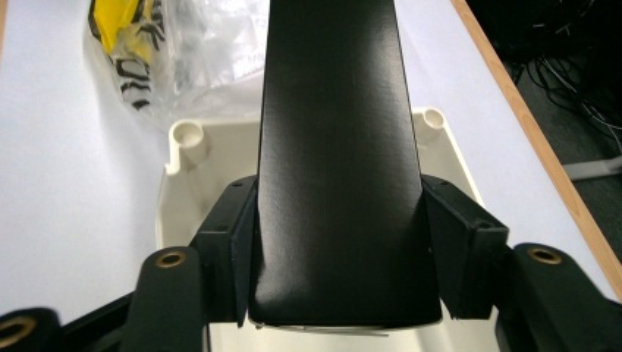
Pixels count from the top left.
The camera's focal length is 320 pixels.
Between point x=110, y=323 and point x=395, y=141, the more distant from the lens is point x=395, y=141.
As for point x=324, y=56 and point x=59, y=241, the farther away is point x=59, y=241.
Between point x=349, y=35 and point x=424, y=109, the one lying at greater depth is point x=424, y=109.
